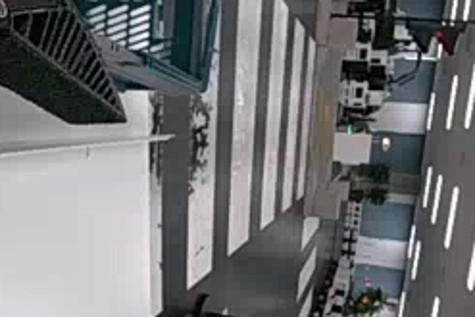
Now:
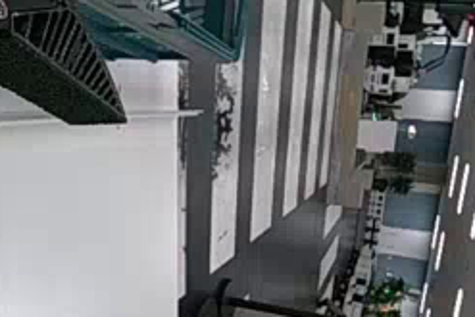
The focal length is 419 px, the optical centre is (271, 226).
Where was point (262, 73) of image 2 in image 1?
[237, 88]
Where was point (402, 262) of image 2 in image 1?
[380, 271]
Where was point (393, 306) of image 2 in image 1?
[371, 316]
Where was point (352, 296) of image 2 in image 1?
[331, 307]
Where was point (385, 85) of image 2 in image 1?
[359, 99]
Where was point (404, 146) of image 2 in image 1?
[379, 158]
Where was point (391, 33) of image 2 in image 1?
[364, 48]
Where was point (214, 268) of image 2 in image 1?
[191, 283]
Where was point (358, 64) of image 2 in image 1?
[333, 79]
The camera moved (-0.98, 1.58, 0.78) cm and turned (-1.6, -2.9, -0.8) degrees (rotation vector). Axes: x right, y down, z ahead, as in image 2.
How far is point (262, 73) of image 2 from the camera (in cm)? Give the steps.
Match in image 1: (237, 88)
Lens distortion: small
Without the rotation = (237, 88) rotated by (1.6, 2.9, 0.8) degrees = (260, 75)
Parallax in x = 260 - 262 = -2 px, too small to triangulate
Depth by eye ≈ 306.7 cm
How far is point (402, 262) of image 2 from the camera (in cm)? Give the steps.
Match in image 1: (380, 271)
Lens distortion: small
Without the rotation = (380, 271) rotated by (1.6, 2.9, 0.8) degrees = (402, 261)
Parallax in y = 261 - 262 = -1 px, too small to triangulate
Depth by eye ≈ 1295.7 cm
